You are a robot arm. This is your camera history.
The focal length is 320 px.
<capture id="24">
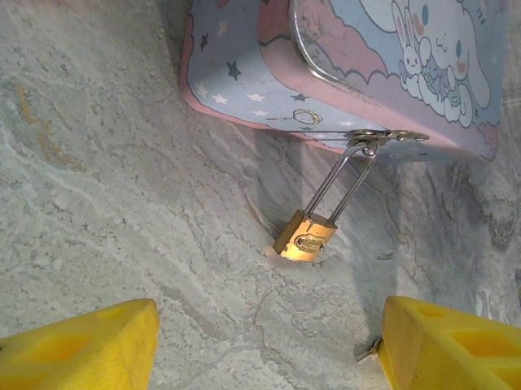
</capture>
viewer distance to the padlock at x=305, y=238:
17 cm
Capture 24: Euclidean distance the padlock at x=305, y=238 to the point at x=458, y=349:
11 cm
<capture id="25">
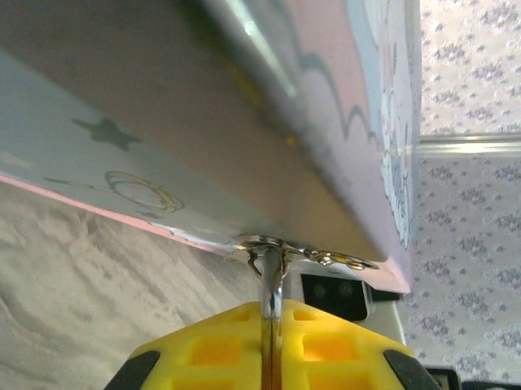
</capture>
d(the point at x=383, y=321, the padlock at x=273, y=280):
15 cm
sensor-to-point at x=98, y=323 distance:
9 cm
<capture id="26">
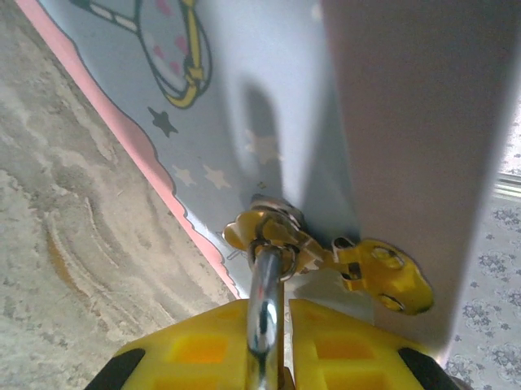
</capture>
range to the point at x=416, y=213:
5 cm
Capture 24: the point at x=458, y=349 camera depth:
6 cm
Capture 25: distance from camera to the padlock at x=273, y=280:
7 cm
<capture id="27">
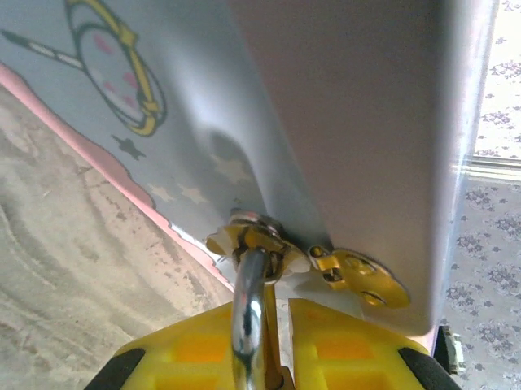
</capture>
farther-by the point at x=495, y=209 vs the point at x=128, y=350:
62 cm
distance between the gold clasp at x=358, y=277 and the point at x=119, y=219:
6 cm
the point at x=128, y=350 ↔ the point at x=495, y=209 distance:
81 cm
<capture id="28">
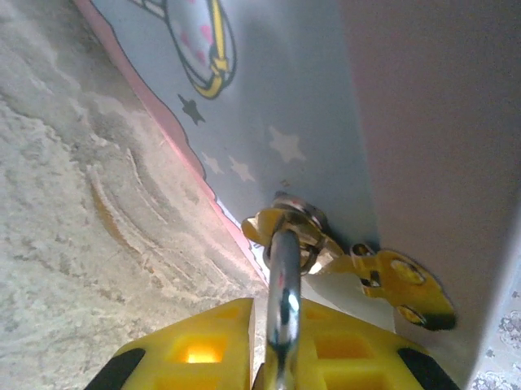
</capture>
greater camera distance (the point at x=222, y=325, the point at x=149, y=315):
the point at x=149, y=315
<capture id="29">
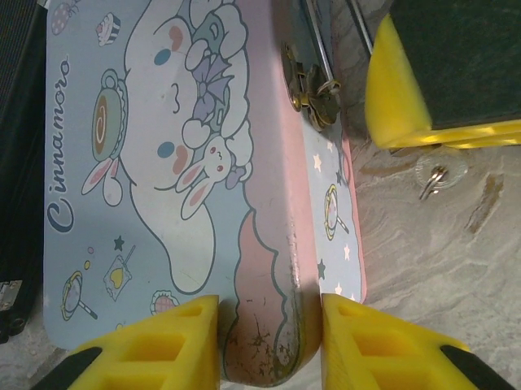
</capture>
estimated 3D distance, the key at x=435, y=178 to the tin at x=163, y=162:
11 cm
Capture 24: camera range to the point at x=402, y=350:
8 cm
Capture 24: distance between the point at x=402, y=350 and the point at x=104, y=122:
13 cm
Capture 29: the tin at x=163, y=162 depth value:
11 cm
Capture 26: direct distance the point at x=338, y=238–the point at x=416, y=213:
2 cm
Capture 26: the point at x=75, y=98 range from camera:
7 cm
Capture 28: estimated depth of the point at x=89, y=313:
8 cm
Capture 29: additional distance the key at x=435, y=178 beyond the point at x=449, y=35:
6 cm
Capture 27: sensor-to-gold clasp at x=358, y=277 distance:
7 cm
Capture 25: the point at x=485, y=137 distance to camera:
72 cm
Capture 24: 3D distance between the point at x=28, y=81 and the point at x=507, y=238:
57 cm
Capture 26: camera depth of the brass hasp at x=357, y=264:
7 cm
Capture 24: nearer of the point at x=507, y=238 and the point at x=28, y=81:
the point at x=28, y=81
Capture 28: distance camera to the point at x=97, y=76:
7 cm
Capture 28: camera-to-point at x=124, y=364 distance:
6 cm
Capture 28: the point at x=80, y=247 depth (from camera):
8 cm
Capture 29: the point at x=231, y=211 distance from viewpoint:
10 cm
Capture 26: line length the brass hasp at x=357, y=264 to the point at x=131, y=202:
7 cm
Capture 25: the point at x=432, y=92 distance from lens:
65 cm
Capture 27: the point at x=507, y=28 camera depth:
48 cm
